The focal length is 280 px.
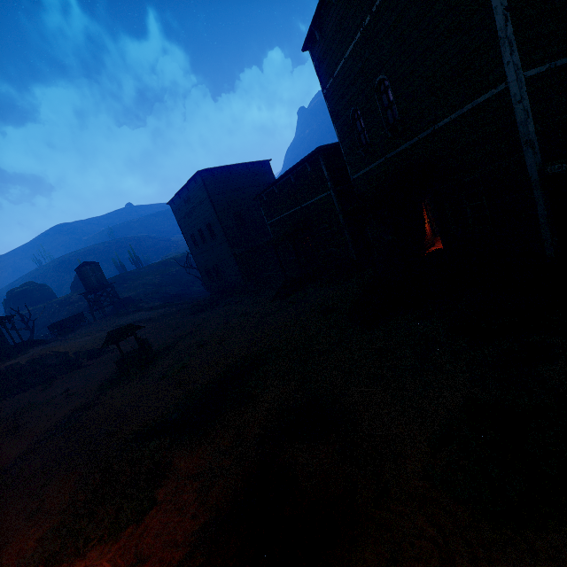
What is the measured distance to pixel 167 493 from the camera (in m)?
5.58

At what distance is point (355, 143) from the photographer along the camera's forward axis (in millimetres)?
12266

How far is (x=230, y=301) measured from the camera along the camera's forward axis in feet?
82.5

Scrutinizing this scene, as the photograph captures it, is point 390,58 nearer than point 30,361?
Yes

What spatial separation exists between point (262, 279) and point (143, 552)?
20318mm

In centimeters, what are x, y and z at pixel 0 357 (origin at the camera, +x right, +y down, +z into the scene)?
(-2619, 685, 2623)

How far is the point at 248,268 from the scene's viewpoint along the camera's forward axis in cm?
2580

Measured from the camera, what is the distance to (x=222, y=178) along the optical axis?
82.4ft

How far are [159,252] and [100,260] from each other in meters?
14.7

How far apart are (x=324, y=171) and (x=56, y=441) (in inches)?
644

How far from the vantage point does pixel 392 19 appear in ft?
26.6

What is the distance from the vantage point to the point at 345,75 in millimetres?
11062

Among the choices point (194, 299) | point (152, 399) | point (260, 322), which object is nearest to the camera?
point (152, 399)

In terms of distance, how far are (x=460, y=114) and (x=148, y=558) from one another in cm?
1133

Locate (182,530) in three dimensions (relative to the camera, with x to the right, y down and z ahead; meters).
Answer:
(-1.67, 4.06, 4.66)

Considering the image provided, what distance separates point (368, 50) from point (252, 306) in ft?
46.4

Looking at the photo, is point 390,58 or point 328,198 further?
point 328,198

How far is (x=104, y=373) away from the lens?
17.0 metres

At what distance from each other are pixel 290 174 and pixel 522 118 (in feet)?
41.8

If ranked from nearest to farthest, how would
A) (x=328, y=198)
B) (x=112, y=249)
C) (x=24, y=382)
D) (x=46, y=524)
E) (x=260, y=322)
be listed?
(x=46, y=524) → (x=260, y=322) → (x=328, y=198) → (x=24, y=382) → (x=112, y=249)

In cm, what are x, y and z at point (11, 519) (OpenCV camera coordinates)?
(-644, 558, 670)

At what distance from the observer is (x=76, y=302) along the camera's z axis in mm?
43969

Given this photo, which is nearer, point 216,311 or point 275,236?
point 275,236
